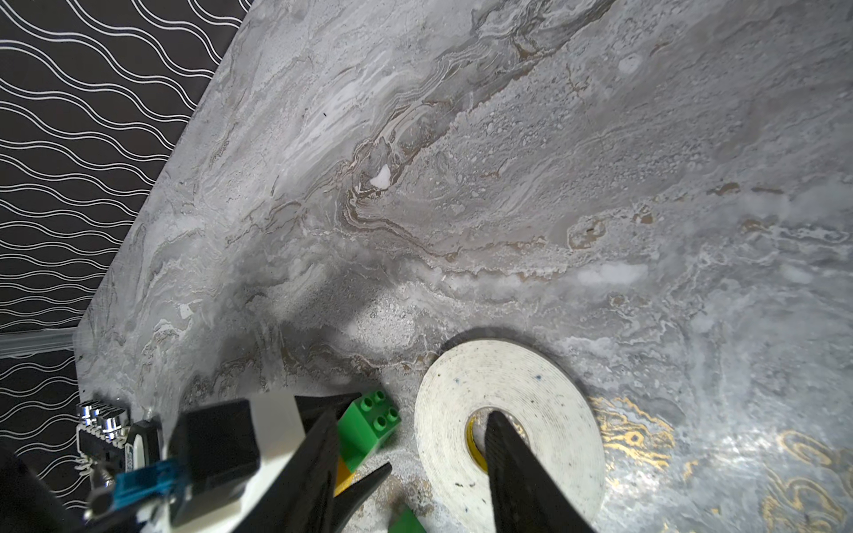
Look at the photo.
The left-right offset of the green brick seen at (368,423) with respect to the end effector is 34 mm to the left.
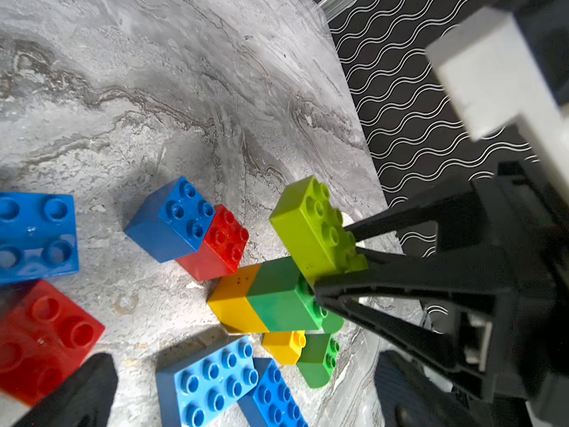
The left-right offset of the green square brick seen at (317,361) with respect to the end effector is 61 mm to the right.
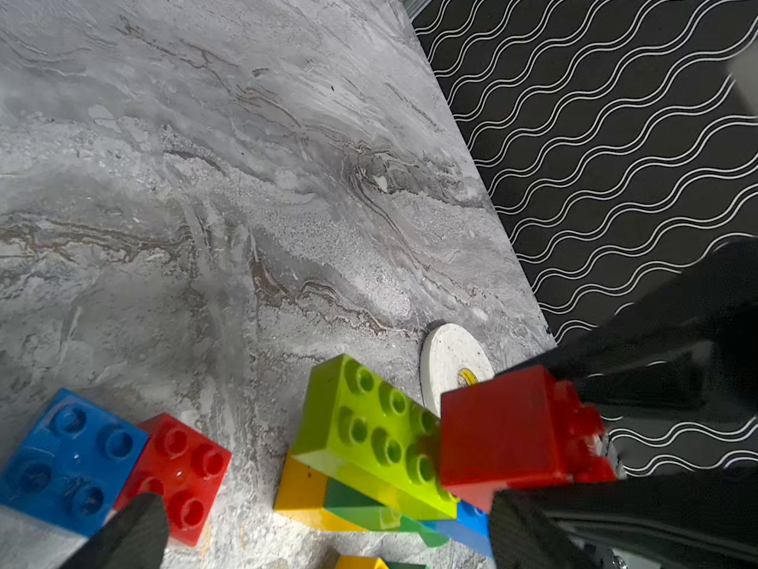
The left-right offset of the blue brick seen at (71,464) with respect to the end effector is 79 mm to the left.
